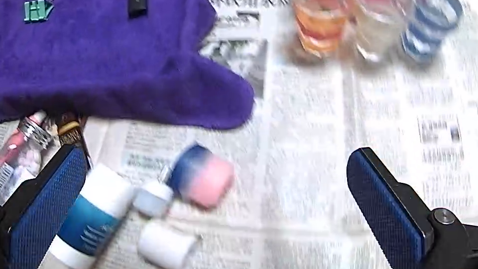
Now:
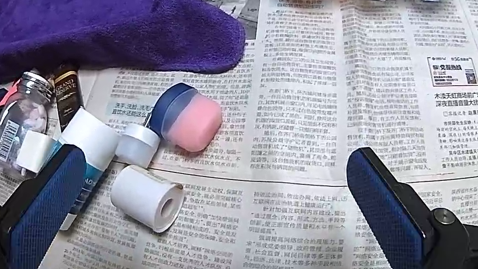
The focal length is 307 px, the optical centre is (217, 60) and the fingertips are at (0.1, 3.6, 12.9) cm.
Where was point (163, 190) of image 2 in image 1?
[186, 243]
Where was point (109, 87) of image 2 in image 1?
[122, 139]
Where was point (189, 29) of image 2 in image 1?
[202, 90]
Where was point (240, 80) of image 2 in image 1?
[249, 140]
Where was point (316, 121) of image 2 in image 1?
[318, 178]
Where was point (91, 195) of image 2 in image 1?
[110, 240]
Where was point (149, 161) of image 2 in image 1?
[164, 211]
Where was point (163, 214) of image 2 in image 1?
[185, 262]
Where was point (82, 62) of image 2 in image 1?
[93, 111]
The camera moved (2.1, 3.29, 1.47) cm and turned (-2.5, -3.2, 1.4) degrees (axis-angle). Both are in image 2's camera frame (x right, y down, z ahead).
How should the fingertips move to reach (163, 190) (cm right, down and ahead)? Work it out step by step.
Same point in image 1: (186, 243)
Lens distortion: significant, but it mostly cancels in the depth
Without the rotation = (186, 243) rotated by (2.5, 3.2, -1.4) degrees = (208, 225)
Shift in x = 208 - 163 = 45 px
Pixels from centre = 208 - 217 = -9 px
Depth = (focal length * move right - pixels from centre * move ahead) / shift = (307 * 2.1 - (-9) * 1.47) / 45 = (644.7 - (-13.23)) / 45 = 657.93 / 45 = 14.6 cm
Right of the camera ~ -2.8 cm
Down from the camera ~ 6.6 cm
Offset = (right, down, depth) - fingertips = (-2.8, 6.6, 14.6) - (0.1, 3.6, 12.9) = (-2.9, 3.0, 1.7) cm
Between the fingers? no
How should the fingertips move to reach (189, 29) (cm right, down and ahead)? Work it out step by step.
Same point in image 1: (202, 90)
Lens distortion: small
Without the rotation = (202, 90) rotated by (2.5, 3.2, -1.4) degrees = (220, 77)
Shift in y = 77 - 29 = 48 px
Pixels from centre = 77 - 60 = 17 px
Depth = (focal length * move down - pixels from centre * move ahead) / shift = (307 * 3.29 - 17 * 1.47) / 48 = (1010.03 - 24.99) / 48 = 985.04 / 48 = 20.5 cm
Right of the camera = (x - centre x) * depth / focal length = (189 - 217) * 20.5 / 307 = -1.9 cm
Down from the camera = (y - centre y) * depth / focal length = (29 - 60) * 20.5 / 307 = -2.1 cm
Offset = (right, down, depth) - fingertips = (-1.9, -2.1, 20.5) - (0.1, 3.6, 12.9) = (-2.0, -5.7, 7.6) cm
Between the fingers? no
